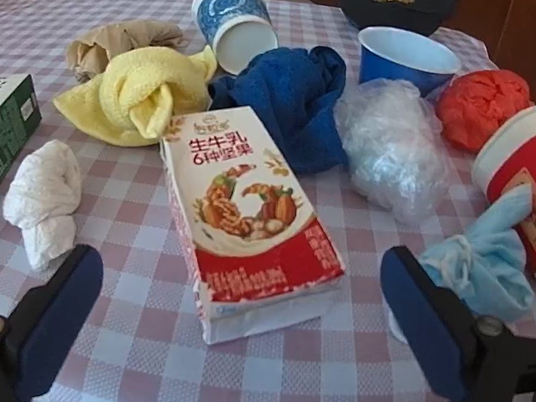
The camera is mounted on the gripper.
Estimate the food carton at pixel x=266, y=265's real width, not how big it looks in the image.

Around 2.0 in, I'd say.

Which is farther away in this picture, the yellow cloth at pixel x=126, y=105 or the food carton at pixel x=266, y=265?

The yellow cloth, it's more distant.

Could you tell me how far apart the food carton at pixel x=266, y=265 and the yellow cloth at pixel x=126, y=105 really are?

I get 4.2 in.

